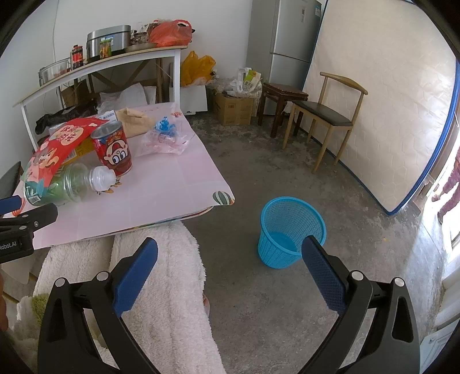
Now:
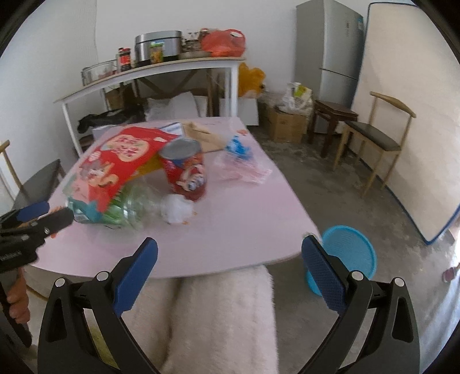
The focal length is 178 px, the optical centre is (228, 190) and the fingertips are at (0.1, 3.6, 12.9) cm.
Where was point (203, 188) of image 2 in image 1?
[128, 162]
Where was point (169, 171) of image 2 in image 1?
[97, 149]
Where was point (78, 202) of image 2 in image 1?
[31, 182]
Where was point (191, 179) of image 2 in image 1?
[114, 154]
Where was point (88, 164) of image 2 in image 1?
[39, 153]
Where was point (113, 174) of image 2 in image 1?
[55, 156]
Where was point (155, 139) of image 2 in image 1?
[89, 124]
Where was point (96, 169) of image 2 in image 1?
[44, 155]
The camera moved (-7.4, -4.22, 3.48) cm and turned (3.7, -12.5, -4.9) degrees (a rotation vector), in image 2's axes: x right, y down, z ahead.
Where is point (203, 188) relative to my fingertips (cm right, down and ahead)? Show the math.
Match in image 1: (128, 162)
Lens distortion: too large to triangulate
Depth by eye ≈ 28.9 cm
Right of the camera = (x - centre x) × depth / focal length = (203 - 228) × 28.9 / 178 = -4.1 cm
Down from the camera = (y - centre y) × depth / focal length = (188 - 190) × 28.9 / 178 = -0.3 cm
Offset = (right, down, depth) - fingertips = (-4.1, -0.3, 28.9) - (0.1, 3.6, 12.9) = (-4.2, -3.9, 16.0) cm
Is that point where the fingertips would close? no
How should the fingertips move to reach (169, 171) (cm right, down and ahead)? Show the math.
Match in image 1: (97, 149)
Lens distortion: too large to triangulate
Depth by eye ≈ 24.7 cm
Right of the camera ≈ -8.6 cm
Down from the camera ≈ -2.8 cm
Offset = (right, down, depth) - fingertips = (-8.6, -2.8, 24.7) - (0.1, 3.6, 12.9) = (-8.7, -6.4, 11.8) cm
Is that point where the fingertips would close? no
